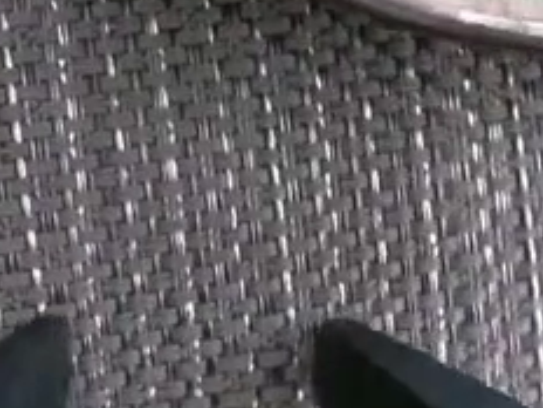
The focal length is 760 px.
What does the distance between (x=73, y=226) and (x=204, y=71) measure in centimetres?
3.1

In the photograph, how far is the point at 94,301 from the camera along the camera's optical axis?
0.361ft

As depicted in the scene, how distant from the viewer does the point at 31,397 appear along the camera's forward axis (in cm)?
7.7

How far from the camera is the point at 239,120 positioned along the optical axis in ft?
0.380

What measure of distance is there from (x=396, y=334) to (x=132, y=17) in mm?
62

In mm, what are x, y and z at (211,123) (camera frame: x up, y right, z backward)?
(12, -9, -115)

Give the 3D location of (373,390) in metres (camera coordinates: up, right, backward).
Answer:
(-0.021, 0.011, -0.088)

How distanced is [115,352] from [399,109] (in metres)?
0.057

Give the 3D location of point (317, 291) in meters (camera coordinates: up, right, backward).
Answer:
(-0.013, 0.006, -0.116)

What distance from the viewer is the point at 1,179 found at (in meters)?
0.109

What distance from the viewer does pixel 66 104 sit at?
0.111 metres

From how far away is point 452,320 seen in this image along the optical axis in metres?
0.120

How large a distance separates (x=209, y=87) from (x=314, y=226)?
1.04 inches

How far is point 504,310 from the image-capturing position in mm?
122

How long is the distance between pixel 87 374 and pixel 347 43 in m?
0.063

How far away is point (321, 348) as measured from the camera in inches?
4.21

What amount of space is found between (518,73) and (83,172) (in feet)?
0.225

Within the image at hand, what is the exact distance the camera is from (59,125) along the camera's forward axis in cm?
11.1
